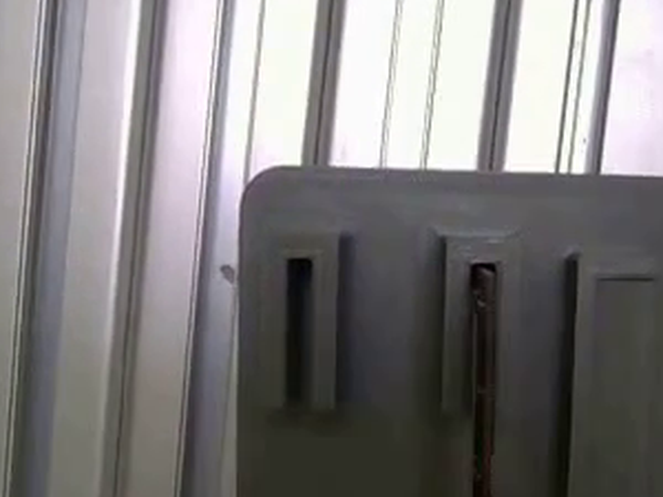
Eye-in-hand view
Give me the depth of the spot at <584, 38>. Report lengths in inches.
7.8 in
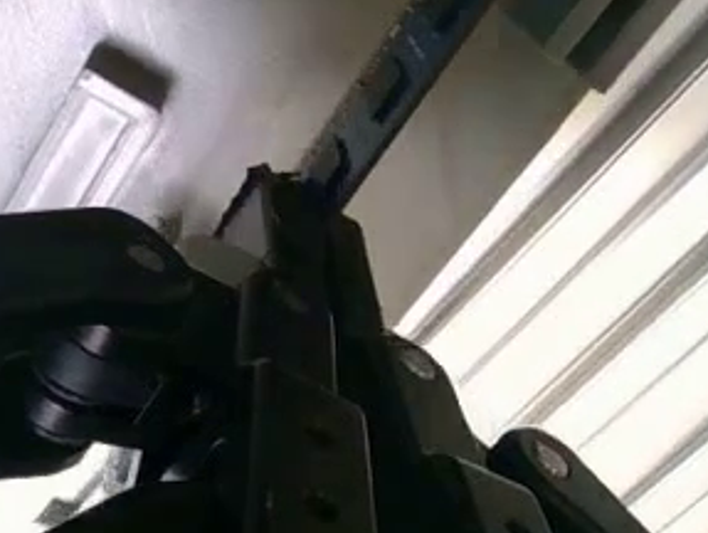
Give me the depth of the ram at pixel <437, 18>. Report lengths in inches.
5.7 in
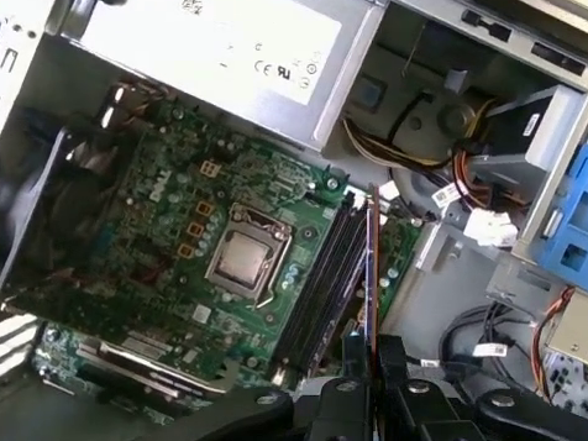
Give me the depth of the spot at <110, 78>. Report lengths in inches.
12.2 in
